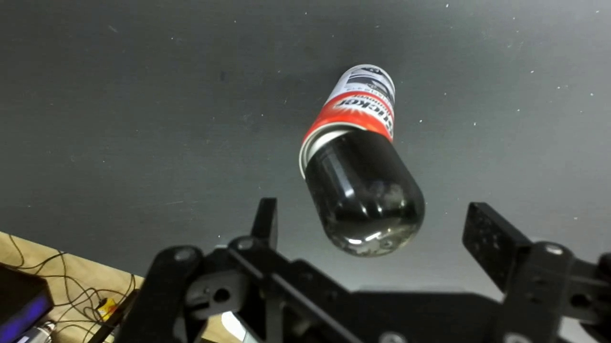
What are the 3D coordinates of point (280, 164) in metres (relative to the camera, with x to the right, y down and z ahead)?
(-0.031, -0.010, 0.380)

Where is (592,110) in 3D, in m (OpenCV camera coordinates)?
(0.232, -0.052, 0.287)

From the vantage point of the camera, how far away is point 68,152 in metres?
0.443

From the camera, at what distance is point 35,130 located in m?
0.436

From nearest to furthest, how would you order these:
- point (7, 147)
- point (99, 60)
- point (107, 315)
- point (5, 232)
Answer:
point (99, 60), point (7, 147), point (5, 232), point (107, 315)

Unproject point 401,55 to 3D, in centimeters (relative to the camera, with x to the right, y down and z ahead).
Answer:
(7.9, -10.1, 29.8)

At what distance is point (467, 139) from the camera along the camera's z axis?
1.053 feet

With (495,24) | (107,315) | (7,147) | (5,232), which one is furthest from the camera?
(107,315)

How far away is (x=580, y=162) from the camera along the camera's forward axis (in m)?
0.310

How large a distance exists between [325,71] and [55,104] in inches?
12.74

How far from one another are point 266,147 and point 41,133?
0.295 m

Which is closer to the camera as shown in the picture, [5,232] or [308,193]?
[308,193]

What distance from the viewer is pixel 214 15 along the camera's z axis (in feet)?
1.038

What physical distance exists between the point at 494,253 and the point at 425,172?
21.8 centimetres

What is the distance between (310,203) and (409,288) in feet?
0.540

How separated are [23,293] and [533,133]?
263.2cm

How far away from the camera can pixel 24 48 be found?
379 mm

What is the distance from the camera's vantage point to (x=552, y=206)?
33.5 centimetres

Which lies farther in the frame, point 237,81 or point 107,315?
point 107,315

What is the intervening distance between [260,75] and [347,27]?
0.093 m

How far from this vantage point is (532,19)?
265mm

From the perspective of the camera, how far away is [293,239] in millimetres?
432

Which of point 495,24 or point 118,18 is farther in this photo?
point 118,18
